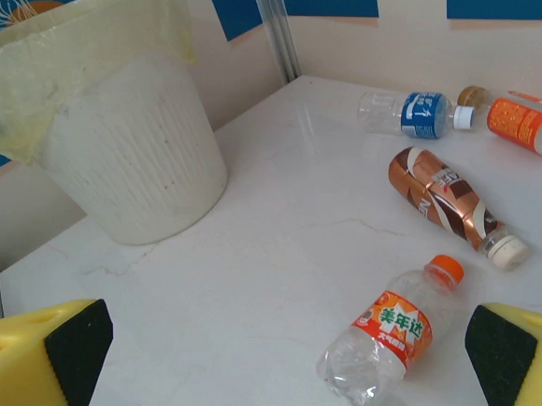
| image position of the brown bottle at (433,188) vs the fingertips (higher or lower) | higher |
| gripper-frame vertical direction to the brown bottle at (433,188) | down |
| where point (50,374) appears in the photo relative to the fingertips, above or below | below |
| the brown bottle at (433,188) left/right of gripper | right |
